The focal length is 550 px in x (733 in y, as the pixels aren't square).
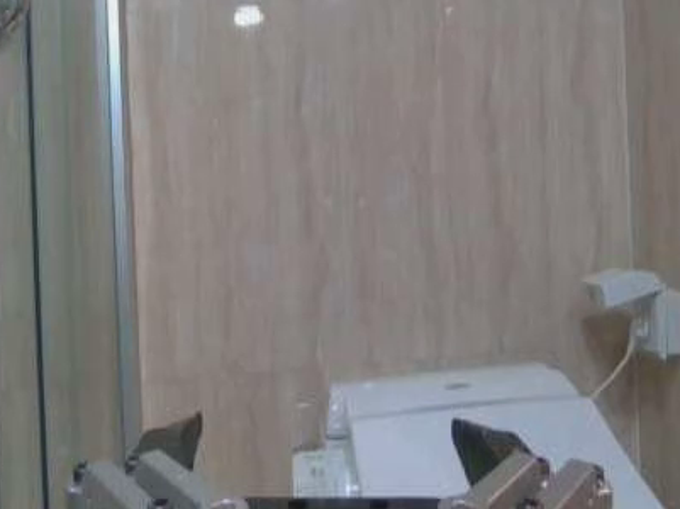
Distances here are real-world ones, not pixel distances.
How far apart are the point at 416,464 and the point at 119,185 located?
0.653m

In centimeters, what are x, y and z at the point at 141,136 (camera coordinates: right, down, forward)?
(-39.5, -17.4, 105.7)

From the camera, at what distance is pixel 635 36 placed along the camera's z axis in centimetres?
117.0

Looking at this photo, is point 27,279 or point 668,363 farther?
point 668,363

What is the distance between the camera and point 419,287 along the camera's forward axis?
111.2 centimetres

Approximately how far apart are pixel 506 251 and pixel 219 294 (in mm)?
588

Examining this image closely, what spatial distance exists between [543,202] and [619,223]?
0.171m

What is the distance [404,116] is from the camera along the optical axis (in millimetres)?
1132

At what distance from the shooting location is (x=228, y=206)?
3.495ft

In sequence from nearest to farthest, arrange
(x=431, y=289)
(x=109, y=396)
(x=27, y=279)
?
(x=27, y=279) < (x=109, y=396) < (x=431, y=289)

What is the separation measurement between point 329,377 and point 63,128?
1.889 feet

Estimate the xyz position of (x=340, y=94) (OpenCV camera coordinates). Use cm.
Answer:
(-0.5, -24.2, 111.4)

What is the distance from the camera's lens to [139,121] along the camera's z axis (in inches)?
41.69

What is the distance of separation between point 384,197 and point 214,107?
0.365 meters

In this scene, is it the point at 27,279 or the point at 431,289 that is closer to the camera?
the point at 27,279

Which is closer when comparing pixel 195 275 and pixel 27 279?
pixel 27 279

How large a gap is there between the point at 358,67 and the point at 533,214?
431 millimetres

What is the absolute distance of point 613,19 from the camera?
1.193 metres

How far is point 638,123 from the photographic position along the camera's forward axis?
46.23 inches

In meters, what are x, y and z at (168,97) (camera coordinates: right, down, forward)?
(-0.344, -0.233, 1.068)

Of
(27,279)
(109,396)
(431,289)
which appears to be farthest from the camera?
(431,289)

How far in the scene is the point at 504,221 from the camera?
115.6 centimetres

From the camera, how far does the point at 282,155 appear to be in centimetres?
108.8
